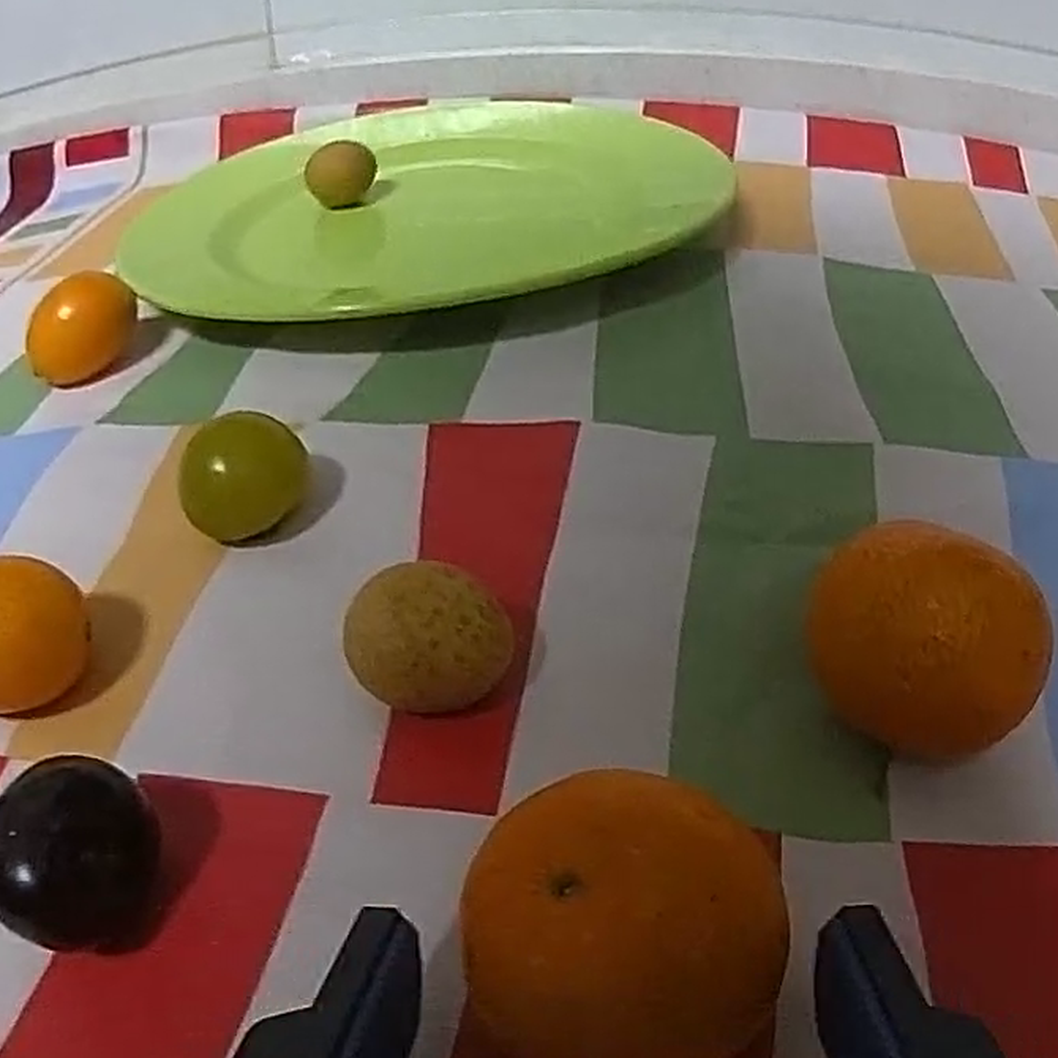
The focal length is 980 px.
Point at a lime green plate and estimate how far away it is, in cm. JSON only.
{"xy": [493, 199], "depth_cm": 32.8}
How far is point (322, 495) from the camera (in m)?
0.209
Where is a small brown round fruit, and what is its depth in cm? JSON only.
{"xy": [423, 634], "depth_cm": 15.4}
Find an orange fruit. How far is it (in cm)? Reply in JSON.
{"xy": [624, 919], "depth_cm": 10.5}
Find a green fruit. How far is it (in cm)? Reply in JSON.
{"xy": [239, 463], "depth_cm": 18.8}
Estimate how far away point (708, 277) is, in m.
0.286
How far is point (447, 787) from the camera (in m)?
0.156
